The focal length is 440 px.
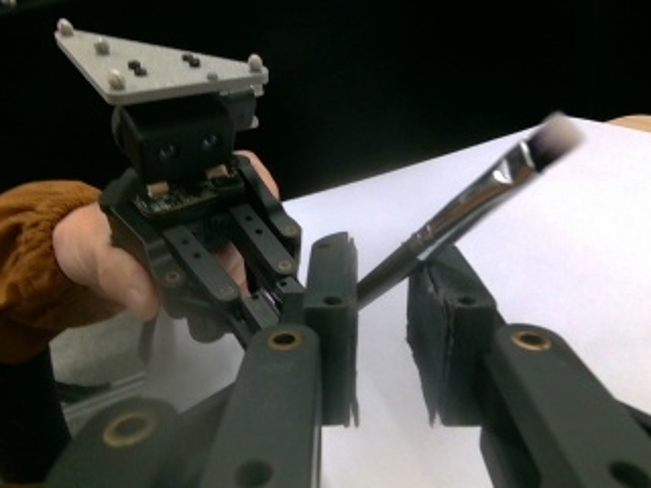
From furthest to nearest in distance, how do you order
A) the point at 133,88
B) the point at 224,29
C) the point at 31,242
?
the point at 224,29
the point at 31,242
the point at 133,88

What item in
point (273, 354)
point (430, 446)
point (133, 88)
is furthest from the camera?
point (430, 446)

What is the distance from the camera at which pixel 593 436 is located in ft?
0.162

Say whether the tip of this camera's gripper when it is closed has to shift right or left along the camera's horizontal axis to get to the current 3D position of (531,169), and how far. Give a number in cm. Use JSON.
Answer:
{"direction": "right", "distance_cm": 1.9}

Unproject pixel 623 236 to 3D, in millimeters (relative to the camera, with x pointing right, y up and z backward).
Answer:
(208, 5, -300)

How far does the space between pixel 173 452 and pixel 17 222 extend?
0.254 meters

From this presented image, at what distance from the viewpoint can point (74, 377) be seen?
4.677ft

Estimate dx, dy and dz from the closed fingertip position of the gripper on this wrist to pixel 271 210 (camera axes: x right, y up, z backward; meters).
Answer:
(-0.037, 0.022, -0.091)

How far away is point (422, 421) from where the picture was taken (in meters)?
0.213

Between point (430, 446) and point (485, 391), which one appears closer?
point (485, 391)

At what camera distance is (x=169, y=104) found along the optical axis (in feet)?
0.609

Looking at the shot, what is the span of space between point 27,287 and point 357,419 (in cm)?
19.6

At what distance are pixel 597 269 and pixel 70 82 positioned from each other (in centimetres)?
96.7

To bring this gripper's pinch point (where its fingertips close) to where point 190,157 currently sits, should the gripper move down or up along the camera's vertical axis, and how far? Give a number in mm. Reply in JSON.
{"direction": "up", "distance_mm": 44}

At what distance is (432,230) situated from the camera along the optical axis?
8.3 centimetres

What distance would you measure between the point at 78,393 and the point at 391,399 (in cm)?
138.7

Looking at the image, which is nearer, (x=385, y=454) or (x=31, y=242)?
(x=385, y=454)

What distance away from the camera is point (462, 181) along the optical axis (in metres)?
0.444

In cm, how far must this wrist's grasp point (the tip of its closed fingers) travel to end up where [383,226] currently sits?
29.3

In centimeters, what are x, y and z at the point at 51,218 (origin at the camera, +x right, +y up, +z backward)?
(-15.2, 1.4, -25.0)

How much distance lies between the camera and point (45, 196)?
26.3 centimetres

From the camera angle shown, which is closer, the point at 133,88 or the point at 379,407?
the point at 133,88

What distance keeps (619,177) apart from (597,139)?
4.06 inches

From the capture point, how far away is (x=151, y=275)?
0.612 ft

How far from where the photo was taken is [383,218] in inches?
16.34

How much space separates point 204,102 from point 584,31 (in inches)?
38.22

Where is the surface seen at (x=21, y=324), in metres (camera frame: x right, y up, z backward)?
(-0.185, -0.049, -0.275)
